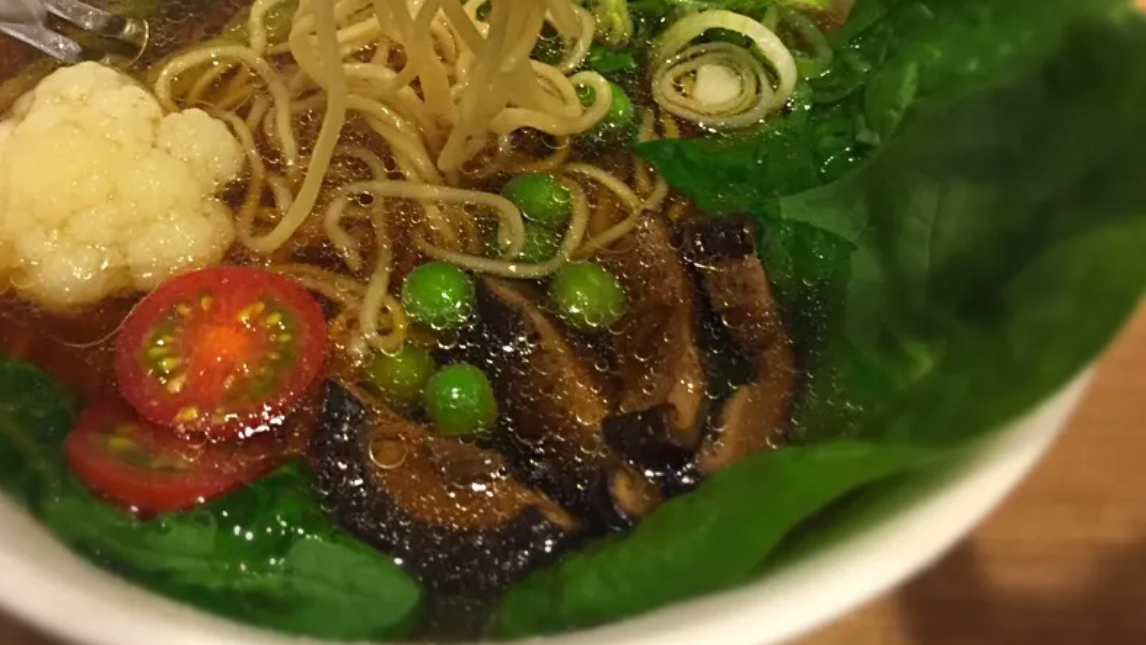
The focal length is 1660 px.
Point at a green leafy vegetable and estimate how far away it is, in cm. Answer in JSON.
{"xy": [181, 549], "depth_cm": 20.4}
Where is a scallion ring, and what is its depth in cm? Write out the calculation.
Position in the image: (720, 72)
Opposite edges: (652, 64), (795, 79)
Size in the image = √((795 - 652)² + (79 - 64)²) = 144 px
True size ≈ 2.3 cm
Depth = focal length × true size / size in the image = 1660 × 2.3 / 144 = 26.5 cm
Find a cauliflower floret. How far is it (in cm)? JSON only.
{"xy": [92, 191], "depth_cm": 24.8}
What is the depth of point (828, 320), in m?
0.230
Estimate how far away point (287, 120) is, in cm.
26.9
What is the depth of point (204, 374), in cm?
22.9
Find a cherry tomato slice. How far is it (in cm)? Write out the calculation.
Position in the image: (159, 460)
Opposite edges: (63, 445), (279, 463)
Size in the image = √((279 - 63)² + (463 - 445)²) = 217 px
True size ≈ 2.9 cm
Depth = focal length × true size / size in the image = 1660 × 2.9 / 217 = 22.2 cm
